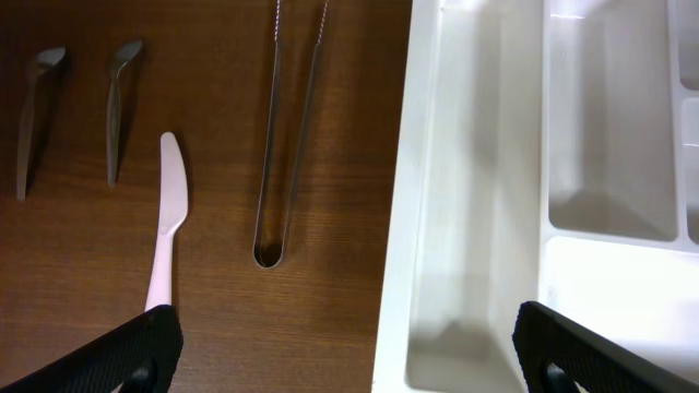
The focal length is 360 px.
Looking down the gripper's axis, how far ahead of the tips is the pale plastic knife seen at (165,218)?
16 cm
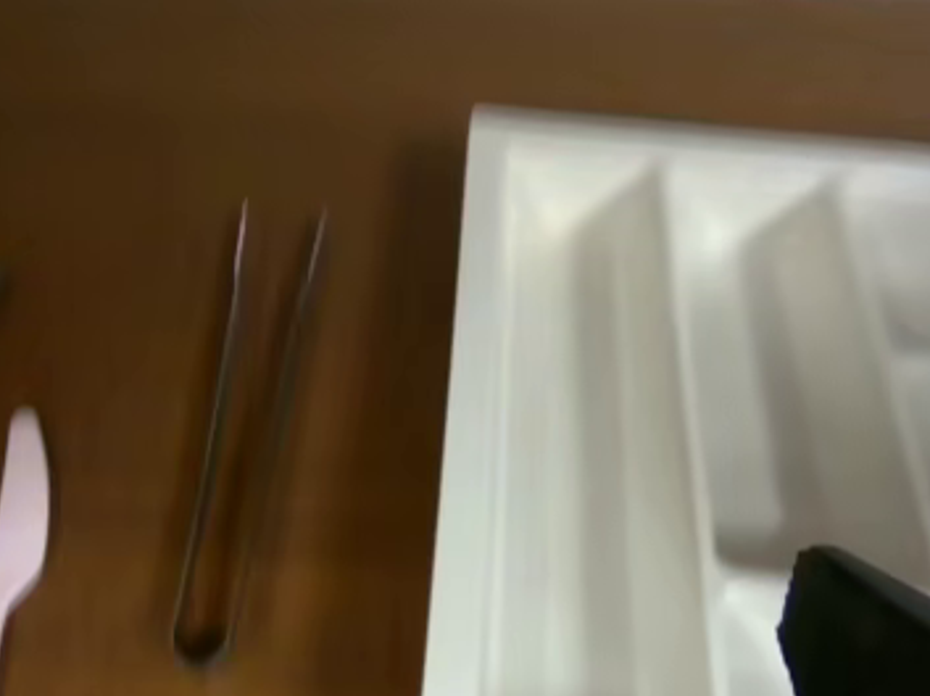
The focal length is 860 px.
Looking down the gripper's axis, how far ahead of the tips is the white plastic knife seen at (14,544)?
19 cm
